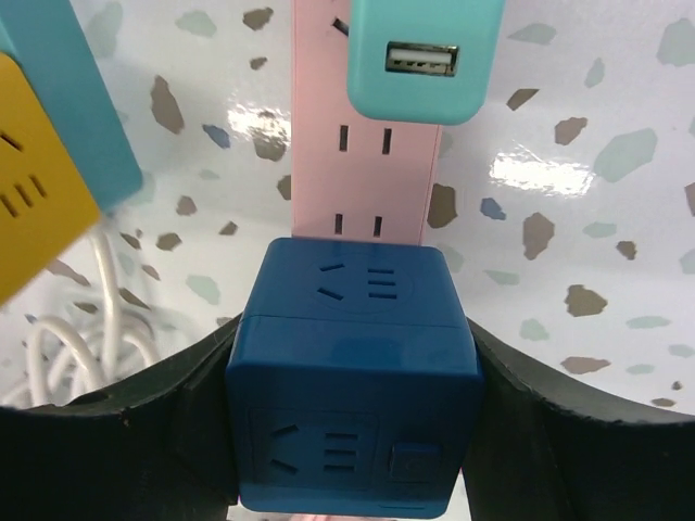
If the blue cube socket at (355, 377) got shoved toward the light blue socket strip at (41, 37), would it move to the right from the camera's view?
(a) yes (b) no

(b) no

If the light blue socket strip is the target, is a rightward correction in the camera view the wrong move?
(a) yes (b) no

(a) yes

